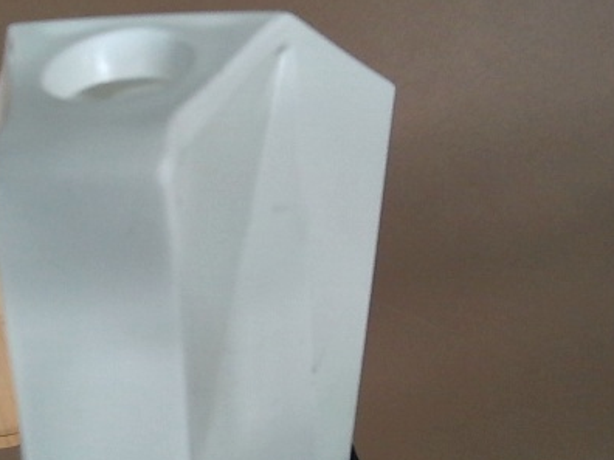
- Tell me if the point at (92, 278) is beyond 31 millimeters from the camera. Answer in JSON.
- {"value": true}
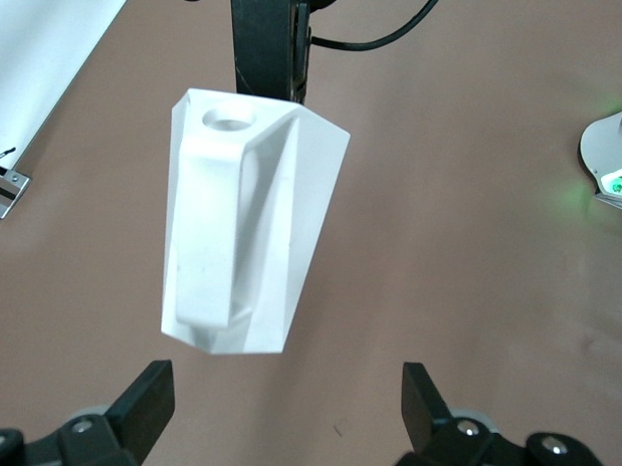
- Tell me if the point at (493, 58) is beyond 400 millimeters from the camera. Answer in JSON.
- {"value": true}
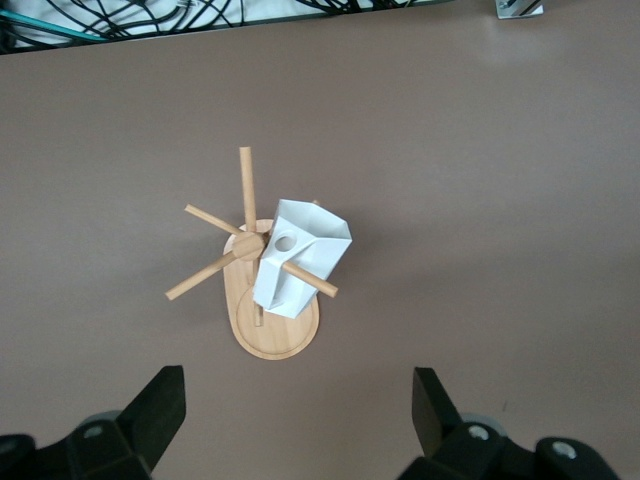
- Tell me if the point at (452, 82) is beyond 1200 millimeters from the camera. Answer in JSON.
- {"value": false}
